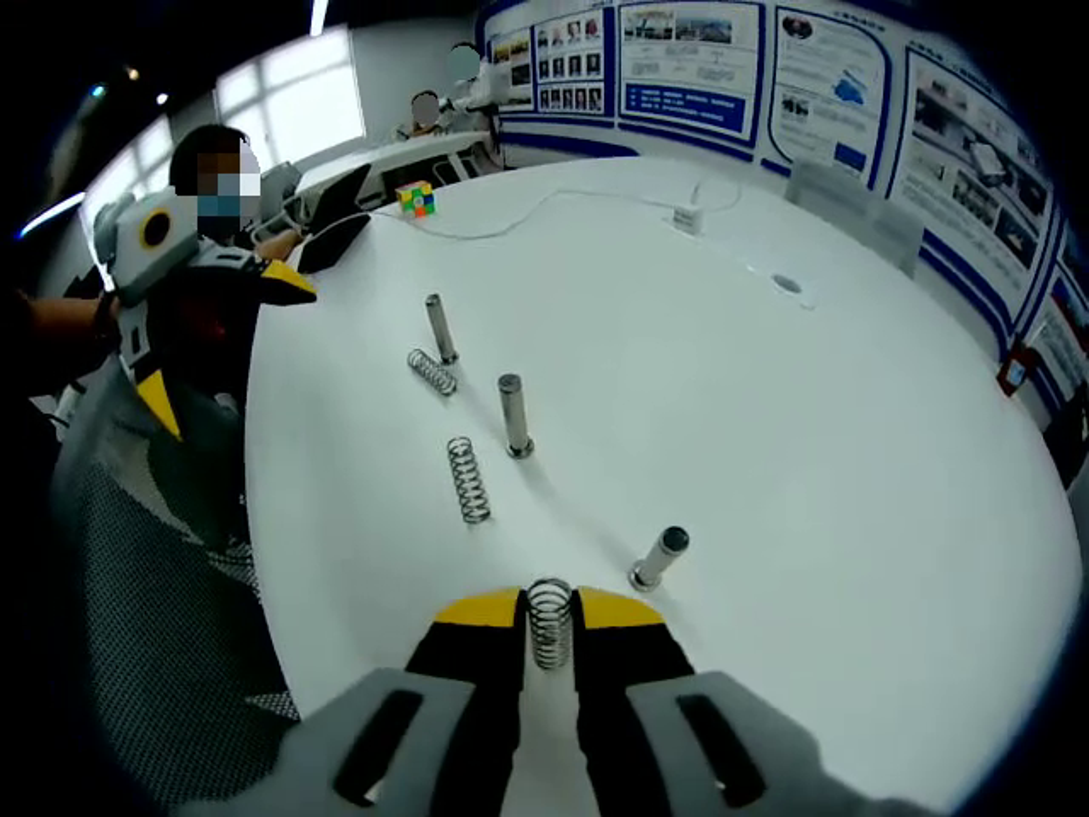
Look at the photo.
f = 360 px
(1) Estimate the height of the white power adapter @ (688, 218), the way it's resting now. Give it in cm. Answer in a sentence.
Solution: The white power adapter @ (688, 218) stands 3.8 cm high.
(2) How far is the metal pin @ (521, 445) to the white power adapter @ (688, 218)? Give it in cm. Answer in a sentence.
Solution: The segment joining the metal pin @ (521, 445) and the white power adapter @ (688, 218) has a length of 41.1 cm.
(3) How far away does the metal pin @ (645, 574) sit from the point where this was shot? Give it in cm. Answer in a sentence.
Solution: By my estimate, the metal pin @ (645, 574) is 15.0 cm from the camera.
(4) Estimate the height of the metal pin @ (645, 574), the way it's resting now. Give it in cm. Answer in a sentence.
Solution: The metal pin @ (645, 574) rises 5.7 cm from the work surface.
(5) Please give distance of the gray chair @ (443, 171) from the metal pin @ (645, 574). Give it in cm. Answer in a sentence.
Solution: A straight line from the gray chair @ (443, 171) to the metal pin @ (645, 574) would be 245.8 cm long.
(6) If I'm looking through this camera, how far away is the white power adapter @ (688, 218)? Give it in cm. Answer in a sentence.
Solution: The white power adapter @ (688, 218) has a depth from the camera of 41.1 cm.
